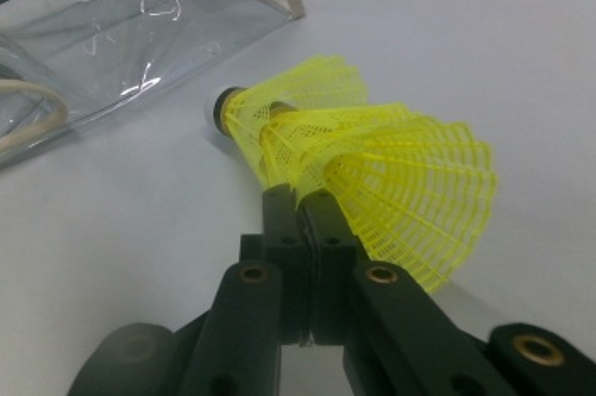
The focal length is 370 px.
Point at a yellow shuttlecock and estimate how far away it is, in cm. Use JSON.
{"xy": [400, 163], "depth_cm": 14.1}
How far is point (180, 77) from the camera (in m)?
0.248
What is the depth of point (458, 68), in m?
0.207
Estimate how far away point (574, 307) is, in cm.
12.4
